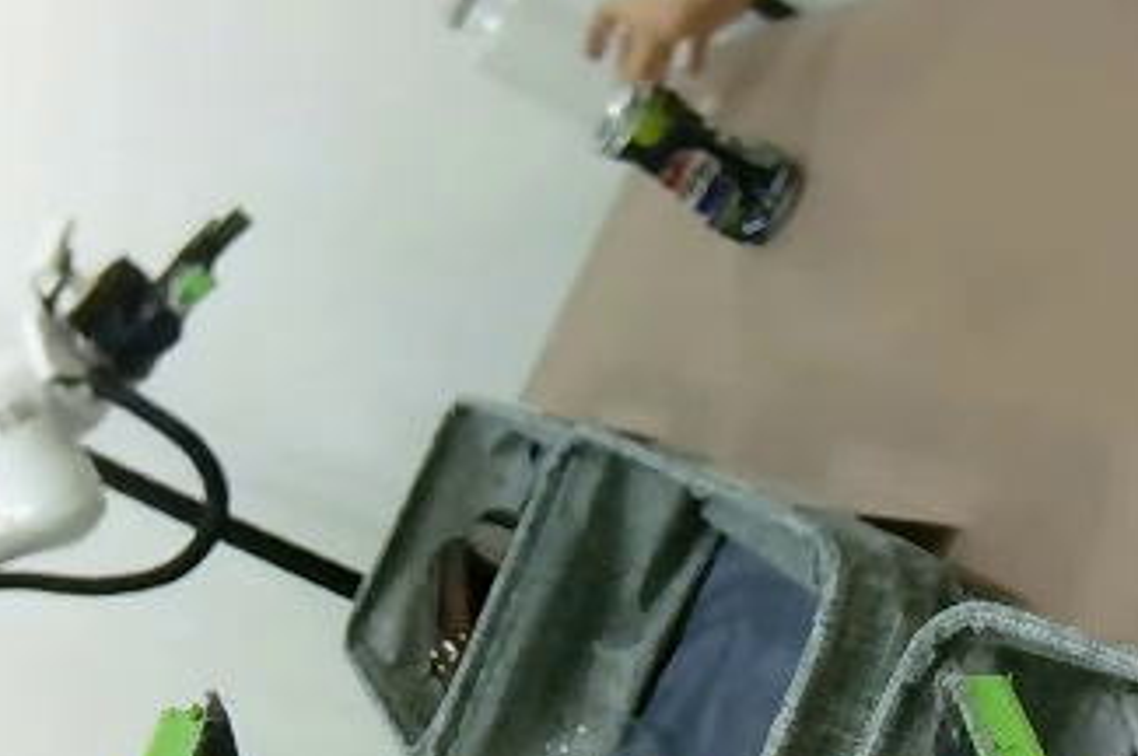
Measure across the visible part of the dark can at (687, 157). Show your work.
Real size ~ 13.4 cm
Endpoints: (607, 113), (788, 213)
Apparent size = sqrt((788 - 607)**2 + (213 - 113)**2) = 207 px
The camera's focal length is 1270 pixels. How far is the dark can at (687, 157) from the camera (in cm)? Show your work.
Depth = focal length * real size / apparent size = 1270 * 13.4 / 207 = 82.2 cm
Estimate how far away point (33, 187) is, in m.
1.53
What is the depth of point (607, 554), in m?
0.69
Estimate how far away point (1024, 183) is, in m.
0.58
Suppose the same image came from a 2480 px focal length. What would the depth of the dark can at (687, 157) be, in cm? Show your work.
Depth = focal length * real size / apparent size = 2480 * 13.4 / 207 = 160.5 cm
